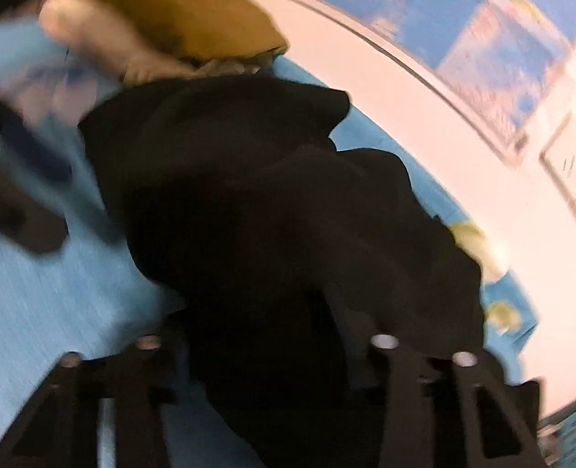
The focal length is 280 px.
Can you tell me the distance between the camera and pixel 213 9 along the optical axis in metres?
0.250

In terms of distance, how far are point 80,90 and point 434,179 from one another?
44.1 cm

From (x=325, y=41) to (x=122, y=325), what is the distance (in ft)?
1.440

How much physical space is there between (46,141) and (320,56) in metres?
0.384

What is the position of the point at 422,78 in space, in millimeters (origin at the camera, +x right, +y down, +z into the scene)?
(185, -205, 315)

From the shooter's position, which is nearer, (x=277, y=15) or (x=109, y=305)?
(x=109, y=305)

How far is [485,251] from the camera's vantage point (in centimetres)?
34.0

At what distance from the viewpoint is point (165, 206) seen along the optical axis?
12.1 cm

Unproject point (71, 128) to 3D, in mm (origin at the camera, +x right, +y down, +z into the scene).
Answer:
(-176, -86, 174)

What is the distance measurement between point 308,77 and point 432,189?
24.4 centimetres

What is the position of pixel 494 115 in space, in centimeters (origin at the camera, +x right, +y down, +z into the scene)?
(27.2, -15.0, 27.8)

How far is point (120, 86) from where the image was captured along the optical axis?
23.9 centimetres

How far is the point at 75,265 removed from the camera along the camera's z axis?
122 millimetres

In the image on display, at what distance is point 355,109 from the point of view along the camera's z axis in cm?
37.5

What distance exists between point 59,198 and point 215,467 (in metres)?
0.177

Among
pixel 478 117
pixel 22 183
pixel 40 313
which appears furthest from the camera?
pixel 478 117

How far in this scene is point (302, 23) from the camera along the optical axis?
14.44 inches

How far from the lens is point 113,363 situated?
0.220ft

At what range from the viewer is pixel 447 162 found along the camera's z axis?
0.341 metres

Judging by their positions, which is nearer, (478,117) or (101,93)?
(101,93)

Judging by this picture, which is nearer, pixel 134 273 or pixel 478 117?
pixel 134 273

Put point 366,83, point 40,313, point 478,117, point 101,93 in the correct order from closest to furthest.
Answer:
point 40,313, point 101,93, point 478,117, point 366,83

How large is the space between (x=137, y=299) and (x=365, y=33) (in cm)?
42.2
